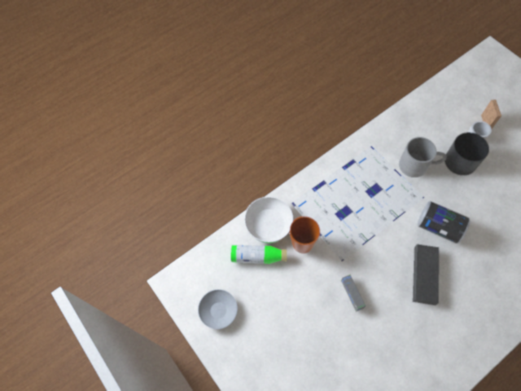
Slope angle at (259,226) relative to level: 0°
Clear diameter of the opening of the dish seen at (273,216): 0.125m
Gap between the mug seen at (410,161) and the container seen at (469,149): 0.016m
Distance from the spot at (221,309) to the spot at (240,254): 0.143m
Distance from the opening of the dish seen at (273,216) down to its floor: 0.035m
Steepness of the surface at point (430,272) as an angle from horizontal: 0°
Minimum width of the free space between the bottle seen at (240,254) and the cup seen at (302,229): 0.019m
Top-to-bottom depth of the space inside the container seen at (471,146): 0.077m
